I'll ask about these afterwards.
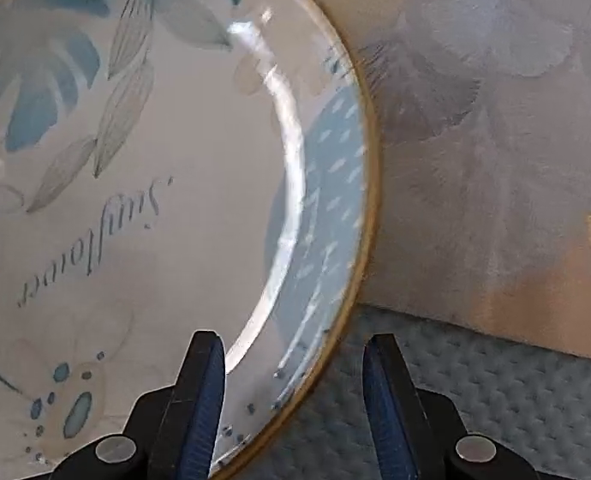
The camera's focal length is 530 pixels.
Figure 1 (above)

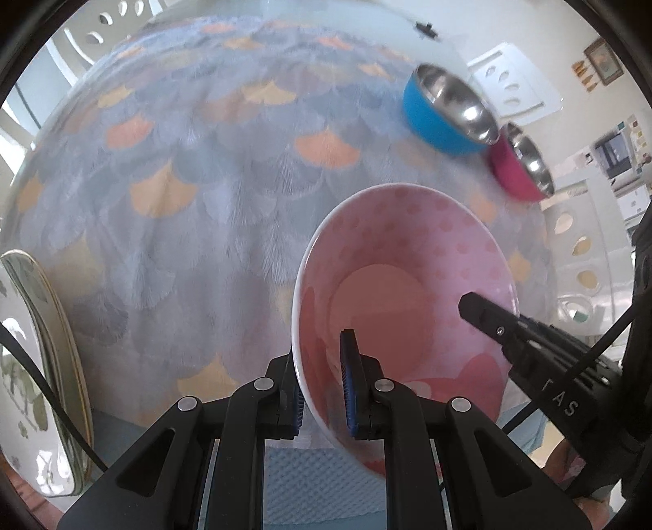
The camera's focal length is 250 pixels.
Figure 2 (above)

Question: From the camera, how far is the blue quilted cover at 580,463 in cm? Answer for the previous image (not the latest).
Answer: 11.6 cm, roughly.

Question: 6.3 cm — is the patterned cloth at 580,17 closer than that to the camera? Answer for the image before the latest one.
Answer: no

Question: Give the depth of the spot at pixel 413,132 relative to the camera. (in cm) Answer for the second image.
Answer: Roughly 24.1 cm.

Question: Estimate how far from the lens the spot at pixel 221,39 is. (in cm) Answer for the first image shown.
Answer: About 15.0 cm.

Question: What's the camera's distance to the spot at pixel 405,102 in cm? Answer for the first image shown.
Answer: It's 15.5 cm away.

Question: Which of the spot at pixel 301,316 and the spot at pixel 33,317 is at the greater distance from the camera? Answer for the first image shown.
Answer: The spot at pixel 33,317 is further.

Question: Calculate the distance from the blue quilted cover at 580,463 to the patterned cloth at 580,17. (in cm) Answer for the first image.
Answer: I'd say 14.1 cm.

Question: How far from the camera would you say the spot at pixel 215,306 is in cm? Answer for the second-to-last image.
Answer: Depth: 14.0 cm.

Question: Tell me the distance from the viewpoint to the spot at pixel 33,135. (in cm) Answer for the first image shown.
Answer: The spot at pixel 33,135 sits about 16.7 cm away.

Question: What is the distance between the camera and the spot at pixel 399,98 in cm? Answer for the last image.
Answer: It's 25.7 cm away.

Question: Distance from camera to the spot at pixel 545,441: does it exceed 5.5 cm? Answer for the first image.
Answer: yes

